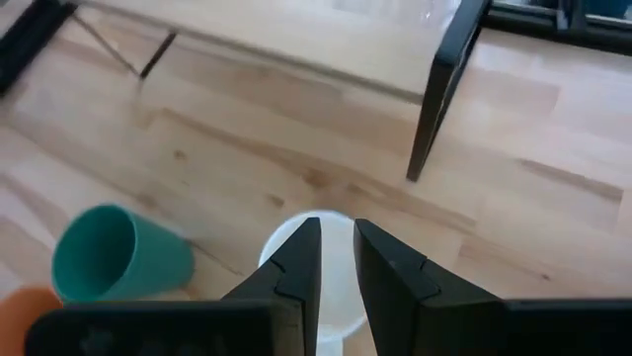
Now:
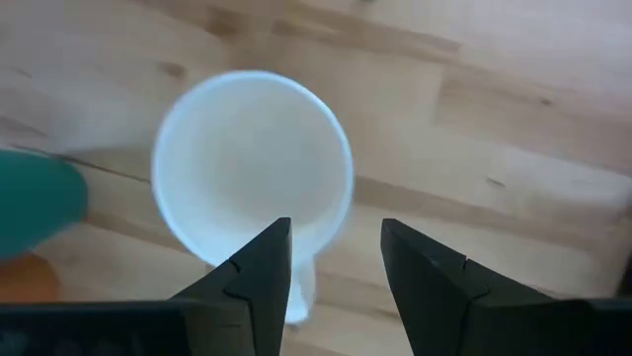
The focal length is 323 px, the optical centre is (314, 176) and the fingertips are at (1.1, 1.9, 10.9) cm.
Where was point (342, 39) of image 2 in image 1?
[390, 202]
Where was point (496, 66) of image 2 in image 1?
[504, 242]
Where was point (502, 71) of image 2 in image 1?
[509, 247]
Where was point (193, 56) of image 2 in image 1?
[291, 195]
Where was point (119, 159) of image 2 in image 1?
[224, 251]
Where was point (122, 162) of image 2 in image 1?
[225, 254]
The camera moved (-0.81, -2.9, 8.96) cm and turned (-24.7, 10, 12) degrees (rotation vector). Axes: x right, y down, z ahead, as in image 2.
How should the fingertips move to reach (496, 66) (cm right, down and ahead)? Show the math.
Same point in image 1: (504, 242)
Lens distortion: small
Without the rotation = (504, 242) rotated by (24.7, -10, -12) degrees = (433, 68)
Disparity in x = 433 - 496 = -63 px
Pixels from centre = 433 - 314 = 119 px
Depth = (focal length * move right - pixels from centre * move ahead) / disparity = (323 * (-0.81) - 119 * 8.96) / (-63) = (-261.63 - 1066.24) / (-63) = -1327.87 / (-63) = 21.1 cm
Right of the camera = (x - centre x) * depth / focal length = (496 - 314) * 21.1 / 323 = 11.9 cm
Down from the camera = (y - centre y) * depth / focal length = (66 - 176) * 21.1 / 323 = -7.2 cm
From the fingertips = (right, down, depth) - fingertips = (11.9, -7.2, 21.1) - (1.1, 1.9, 10.9) = (10.8, -9.1, 10.2) cm
Between the fingers? no
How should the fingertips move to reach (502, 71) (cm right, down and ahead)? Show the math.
Same point in image 1: (509, 247)
Lens distortion: small
Without the rotation = (509, 247) rotated by (24.7, -10, -12) degrees = (438, 72)
Disparity in x = 438 - 502 = -64 px
Pixels from centre = 438 - 314 = 124 px
Depth = (focal length * move right - pixels from centre * move ahead) / disparity = (323 * (-0.81) - 124 * 8.96) / (-64) = (-261.63 - 1111.04) / (-64) = -1372.67 / (-64) = 21.4 cm
Right of the camera: about 12.6 cm
Down from the camera: about -7.0 cm
From the fingertips = (right, down, depth) - fingertips = (12.6, -7.0, 21.4) - (1.1, 1.9, 10.9) = (11.5, -8.9, 10.5) cm
Between the fingers? no
